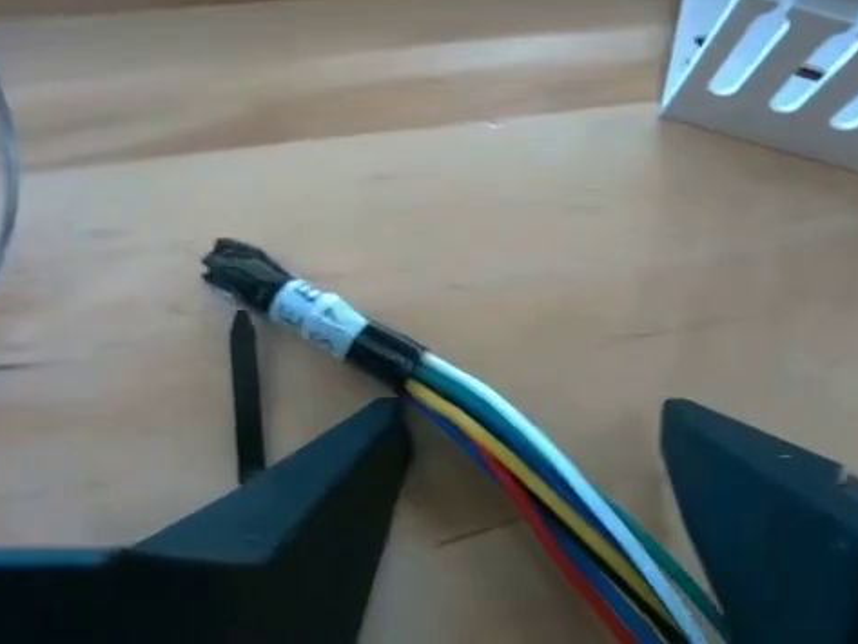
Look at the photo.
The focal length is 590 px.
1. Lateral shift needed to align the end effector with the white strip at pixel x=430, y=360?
0.7 inches left
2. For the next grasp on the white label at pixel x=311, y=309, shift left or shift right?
left
